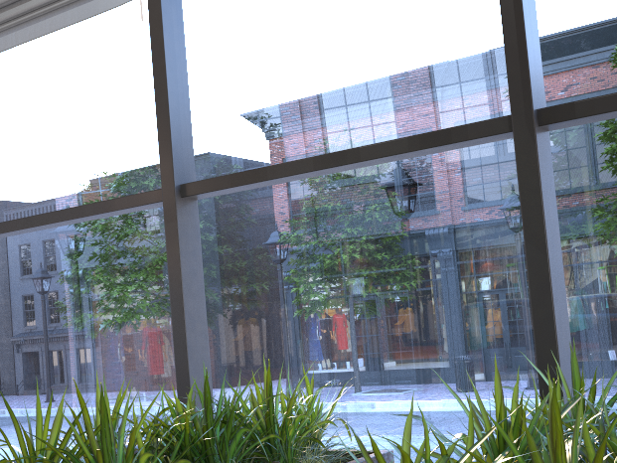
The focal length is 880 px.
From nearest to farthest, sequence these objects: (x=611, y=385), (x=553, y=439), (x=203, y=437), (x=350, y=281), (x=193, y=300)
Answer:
(x=553, y=439) → (x=203, y=437) → (x=611, y=385) → (x=193, y=300) → (x=350, y=281)

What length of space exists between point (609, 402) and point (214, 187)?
238cm

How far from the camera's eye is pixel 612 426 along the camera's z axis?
7.02 ft

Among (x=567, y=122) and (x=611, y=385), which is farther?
(x=567, y=122)

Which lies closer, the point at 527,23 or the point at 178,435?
the point at 178,435

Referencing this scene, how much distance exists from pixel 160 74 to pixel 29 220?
144 cm

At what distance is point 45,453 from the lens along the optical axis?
314 cm

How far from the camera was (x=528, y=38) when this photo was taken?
13.1 feet

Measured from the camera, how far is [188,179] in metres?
5.13

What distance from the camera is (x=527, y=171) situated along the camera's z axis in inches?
155

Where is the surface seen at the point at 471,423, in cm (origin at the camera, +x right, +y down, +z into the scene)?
(49, 58, 267)

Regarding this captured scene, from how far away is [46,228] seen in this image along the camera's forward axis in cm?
581

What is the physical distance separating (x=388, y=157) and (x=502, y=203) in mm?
17935

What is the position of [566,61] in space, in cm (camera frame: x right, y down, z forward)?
(596, -393, 2104)

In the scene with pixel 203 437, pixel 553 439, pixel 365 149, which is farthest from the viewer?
pixel 365 149

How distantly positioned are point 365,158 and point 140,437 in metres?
1.93

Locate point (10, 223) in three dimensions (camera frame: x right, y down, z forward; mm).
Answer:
(-2013, -58, 5847)

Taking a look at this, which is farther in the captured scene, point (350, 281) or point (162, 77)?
point (350, 281)

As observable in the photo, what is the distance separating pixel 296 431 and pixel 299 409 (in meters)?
0.50

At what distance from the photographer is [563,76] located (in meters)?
21.1

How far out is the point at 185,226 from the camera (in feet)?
16.6

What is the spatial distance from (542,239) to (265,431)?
4.79 ft

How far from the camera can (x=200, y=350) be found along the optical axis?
198 inches
